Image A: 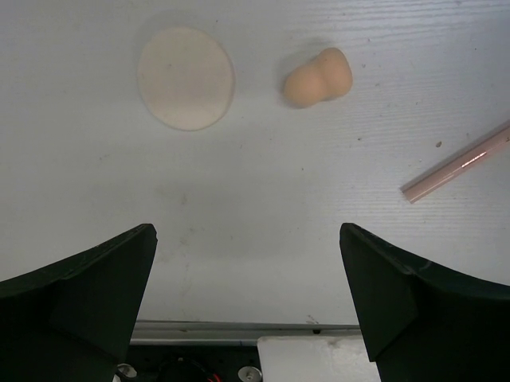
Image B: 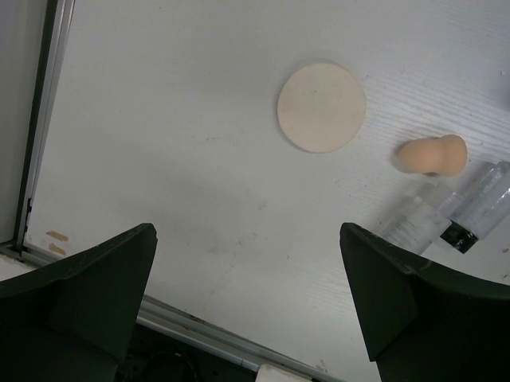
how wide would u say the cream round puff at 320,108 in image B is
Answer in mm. I'd estimate 87 millimeters.
